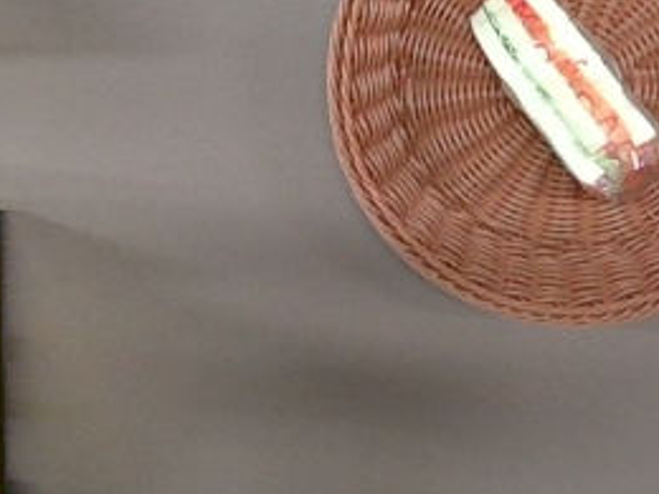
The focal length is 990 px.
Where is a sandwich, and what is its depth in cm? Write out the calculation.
Pixel: (566, 82)
Edges: (525, 111), (599, 54)
Apparent span = √((599 − 525)² + (111 − 54)²) = 93 px
Actual span ≈ 5.0 cm
Distance = focal length × actual span / apparent span = 990 × 5.0 / 93 = 53.2 cm
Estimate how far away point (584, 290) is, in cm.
61.9
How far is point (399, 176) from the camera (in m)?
0.619
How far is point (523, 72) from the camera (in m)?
0.551
